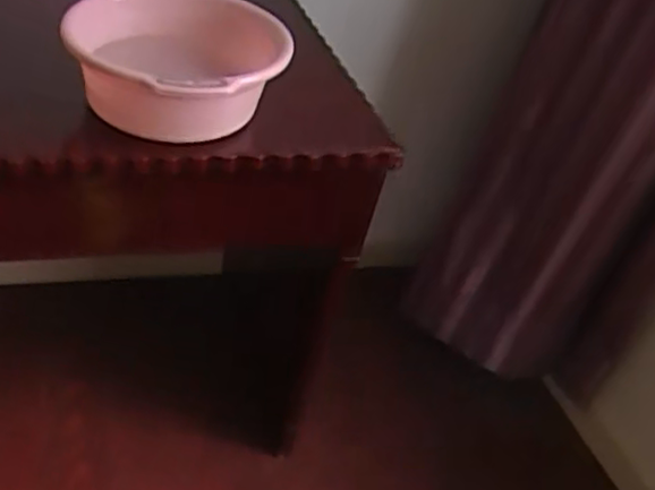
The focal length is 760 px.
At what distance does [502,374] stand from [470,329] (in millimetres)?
120

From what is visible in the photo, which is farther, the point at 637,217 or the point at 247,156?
the point at 637,217

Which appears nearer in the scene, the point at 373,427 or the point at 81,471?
the point at 81,471

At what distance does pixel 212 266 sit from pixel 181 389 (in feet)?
1.149

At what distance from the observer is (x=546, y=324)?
5.771 ft

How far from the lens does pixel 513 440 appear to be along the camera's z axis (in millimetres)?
1781

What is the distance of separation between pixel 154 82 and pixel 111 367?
0.957 meters

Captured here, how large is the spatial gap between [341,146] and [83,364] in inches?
36.40

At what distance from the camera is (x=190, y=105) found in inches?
37.11

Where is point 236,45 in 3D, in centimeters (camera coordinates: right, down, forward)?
(-13.5, -28.7, 111.7)

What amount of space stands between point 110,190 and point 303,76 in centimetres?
29.1

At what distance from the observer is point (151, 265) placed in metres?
1.833

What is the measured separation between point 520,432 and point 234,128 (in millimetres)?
1093

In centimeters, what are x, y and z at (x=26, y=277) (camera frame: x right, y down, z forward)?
(-73.9, 7.7, 178.4)

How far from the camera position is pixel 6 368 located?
1630 mm

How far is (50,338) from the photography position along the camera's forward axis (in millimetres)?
1697

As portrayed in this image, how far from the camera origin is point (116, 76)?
2.996ft

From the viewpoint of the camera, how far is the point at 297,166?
42.34 inches

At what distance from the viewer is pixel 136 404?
1.632m

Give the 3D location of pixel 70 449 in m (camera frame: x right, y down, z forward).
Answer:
(-0.543, 0.437, 1.538)

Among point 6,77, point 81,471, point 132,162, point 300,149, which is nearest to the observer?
point 132,162

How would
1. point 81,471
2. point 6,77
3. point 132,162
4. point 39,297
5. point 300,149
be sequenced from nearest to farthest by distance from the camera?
point 132,162 → point 300,149 → point 6,77 → point 81,471 → point 39,297
